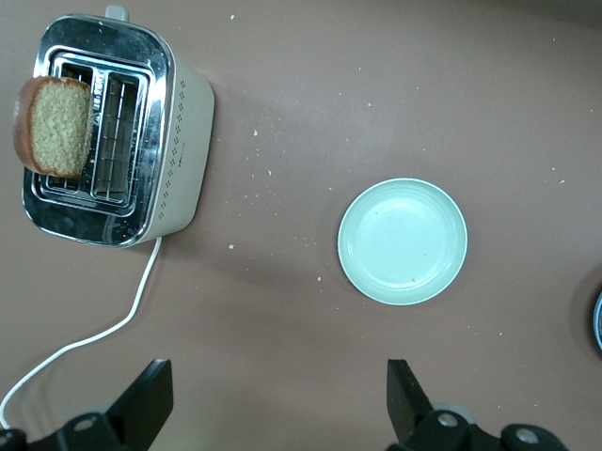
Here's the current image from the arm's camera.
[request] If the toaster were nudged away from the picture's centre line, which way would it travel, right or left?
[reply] left
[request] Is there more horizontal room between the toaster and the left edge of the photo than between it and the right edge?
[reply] no
